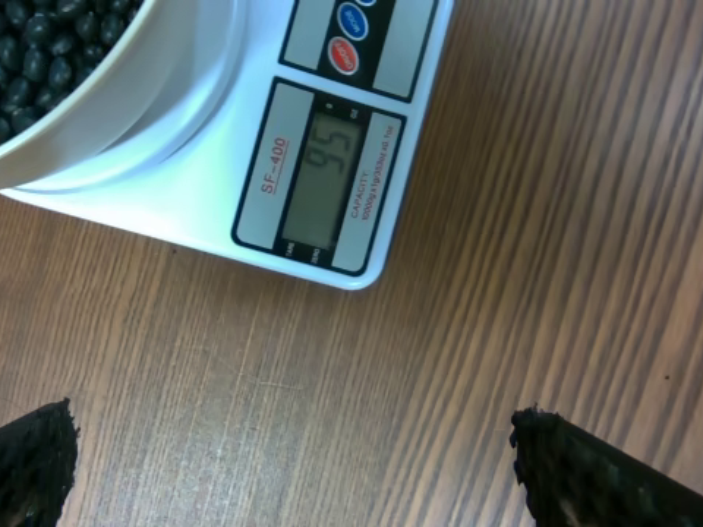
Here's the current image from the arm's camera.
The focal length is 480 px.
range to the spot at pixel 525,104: 21.3 cm
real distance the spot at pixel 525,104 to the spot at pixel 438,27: 5.1 cm
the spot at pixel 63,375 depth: 19.9 cm
